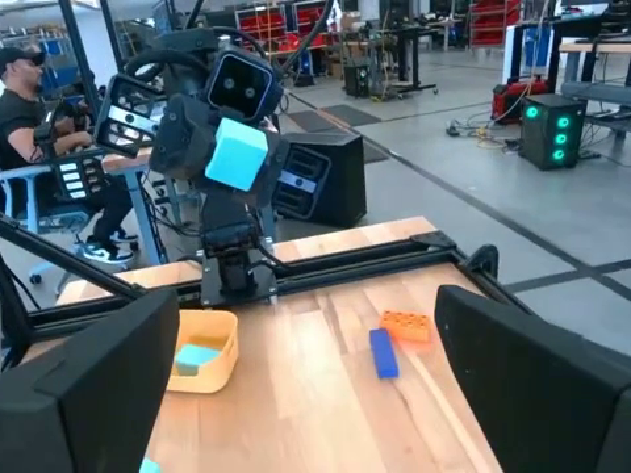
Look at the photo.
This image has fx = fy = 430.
nearer item, the surface at [391, 170] vs the surface at [621, 359] - the surface at [621, 359]
the surface at [103, 287] depth estimate - 0.6 metres
the surface at [454, 171] observed depth - 3.5 metres
